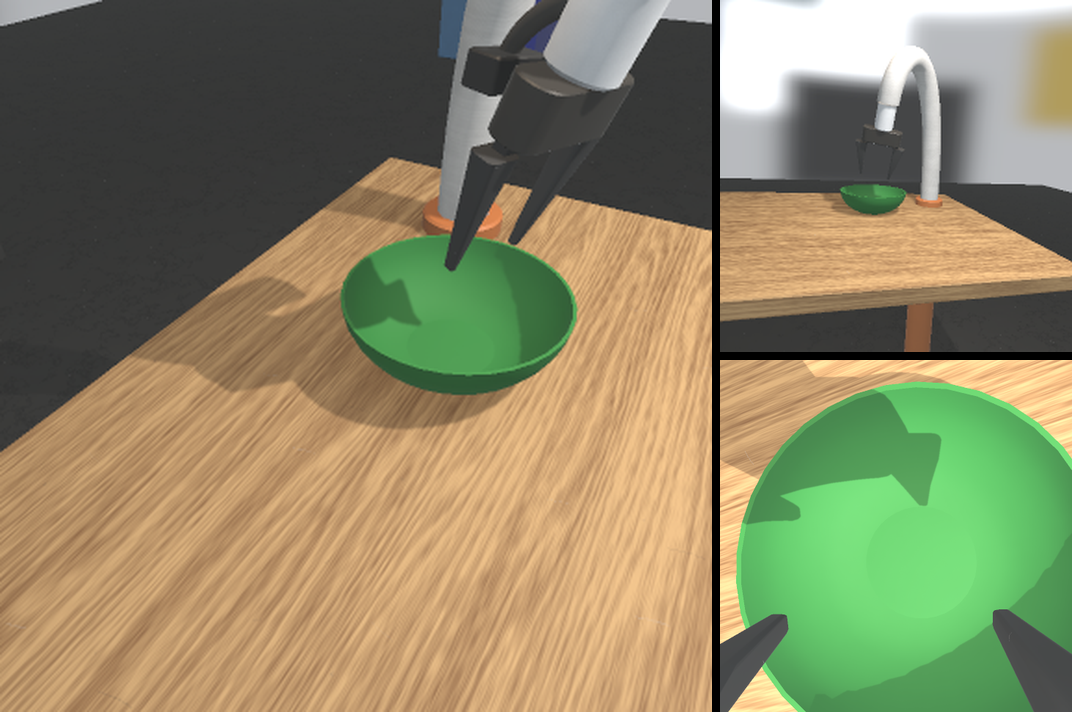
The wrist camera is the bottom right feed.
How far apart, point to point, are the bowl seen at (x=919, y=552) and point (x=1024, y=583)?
Approximately 0.070 meters.
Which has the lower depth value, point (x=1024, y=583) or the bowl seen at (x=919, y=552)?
Point (x=1024, y=583).
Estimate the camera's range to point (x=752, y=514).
Approximately 0.173 meters.
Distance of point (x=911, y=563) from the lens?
Approximately 0.208 meters.
